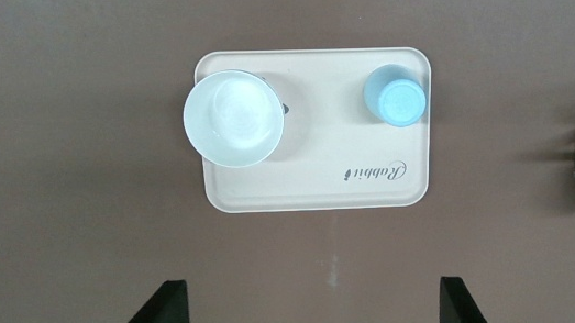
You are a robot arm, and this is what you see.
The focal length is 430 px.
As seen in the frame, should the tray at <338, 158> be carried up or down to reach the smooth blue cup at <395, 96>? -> up
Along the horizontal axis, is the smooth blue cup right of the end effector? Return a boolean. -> true
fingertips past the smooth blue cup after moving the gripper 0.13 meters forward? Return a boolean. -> false
